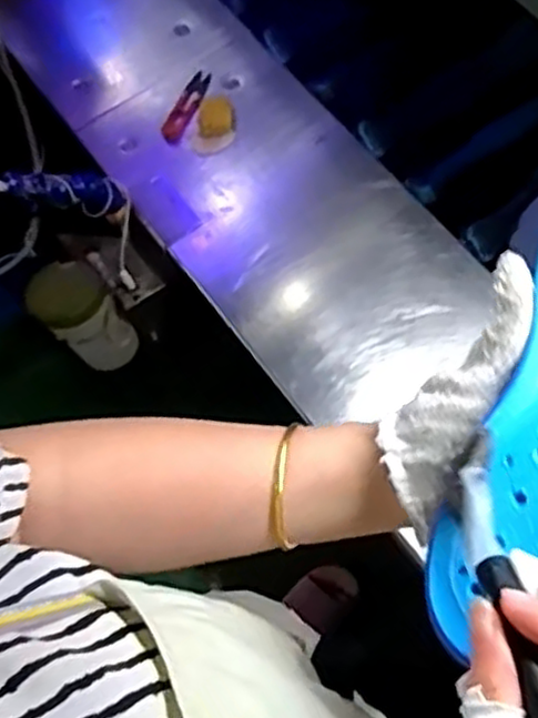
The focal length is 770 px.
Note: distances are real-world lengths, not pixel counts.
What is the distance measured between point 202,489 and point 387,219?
502 mm

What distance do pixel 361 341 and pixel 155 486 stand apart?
0.401 m

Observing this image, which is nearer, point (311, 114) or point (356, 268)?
point (356, 268)

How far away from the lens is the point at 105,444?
1.279 ft

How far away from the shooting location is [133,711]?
0.253 meters

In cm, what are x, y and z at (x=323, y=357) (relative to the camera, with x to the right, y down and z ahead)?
(5.5, -0.3, 74.3)

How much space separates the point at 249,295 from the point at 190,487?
443 mm

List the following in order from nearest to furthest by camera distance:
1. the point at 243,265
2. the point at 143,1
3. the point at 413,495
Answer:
the point at 413,495
the point at 243,265
the point at 143,1

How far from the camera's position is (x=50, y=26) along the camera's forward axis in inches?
40.15

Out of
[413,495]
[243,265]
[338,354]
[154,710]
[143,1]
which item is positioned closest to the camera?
[154,710]

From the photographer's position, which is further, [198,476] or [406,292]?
[406,292]

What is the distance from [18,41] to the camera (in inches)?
40.19

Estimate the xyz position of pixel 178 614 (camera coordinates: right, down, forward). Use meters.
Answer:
(-0.030, 0.092, 0.299)

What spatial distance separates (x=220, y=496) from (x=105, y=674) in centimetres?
12.6

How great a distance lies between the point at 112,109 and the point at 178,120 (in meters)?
0.083

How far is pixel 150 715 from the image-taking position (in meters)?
0.258

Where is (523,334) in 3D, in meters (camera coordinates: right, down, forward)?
(0.111, -0.011, 0.321)

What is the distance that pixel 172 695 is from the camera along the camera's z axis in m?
0.272

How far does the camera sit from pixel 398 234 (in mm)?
791

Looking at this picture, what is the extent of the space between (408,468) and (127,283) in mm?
579

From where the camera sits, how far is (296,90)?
2.909 ft

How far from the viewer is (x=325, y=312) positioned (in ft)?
2.516
